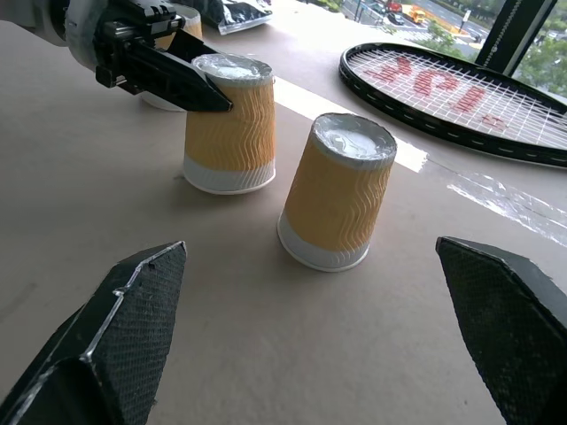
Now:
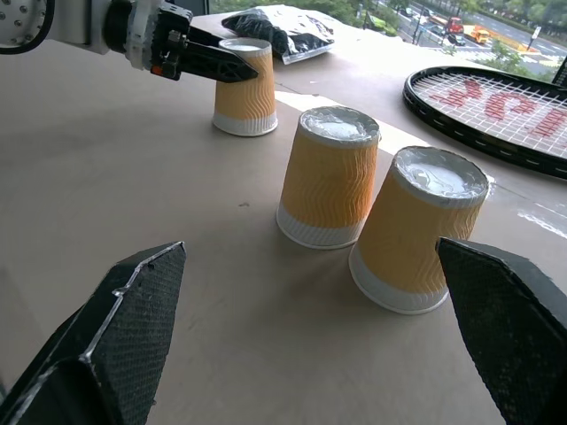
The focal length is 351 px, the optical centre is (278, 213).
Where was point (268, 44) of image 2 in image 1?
[197, 13]
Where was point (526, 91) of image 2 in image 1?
[451, 69]
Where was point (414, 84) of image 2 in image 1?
[349, 59]
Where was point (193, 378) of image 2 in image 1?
hidden
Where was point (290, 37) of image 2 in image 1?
[225, 6]
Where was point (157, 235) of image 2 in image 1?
[83, 208]
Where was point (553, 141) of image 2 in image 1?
[471, 116]
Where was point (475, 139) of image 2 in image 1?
[403, 113]
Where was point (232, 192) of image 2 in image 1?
[164, 163]
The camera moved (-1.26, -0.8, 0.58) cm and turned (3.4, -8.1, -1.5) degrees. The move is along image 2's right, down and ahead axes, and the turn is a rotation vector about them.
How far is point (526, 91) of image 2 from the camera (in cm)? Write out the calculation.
Match in image 1: (451, 69)
Lens distortion: small
Corrected for the turn = (451, 69) rotated by (-3.4, 8.1, 1.5) degrees = (517, 87)
Disparity in x = 517 − 526 = -9 px, too small to triangulate
Estimated depth ≈ 50.6 cm
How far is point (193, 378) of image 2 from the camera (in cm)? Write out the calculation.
Match in image 1: hidden, so can't triangulate
Estimated depth ≈ 18.1 cm
